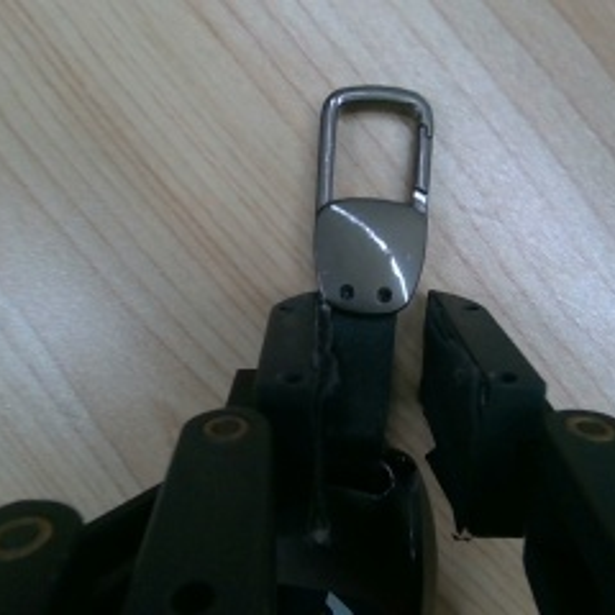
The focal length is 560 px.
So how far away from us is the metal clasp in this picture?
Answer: The metal clasp sits about 0.087 m away.
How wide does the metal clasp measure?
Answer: roughly 0.020 m
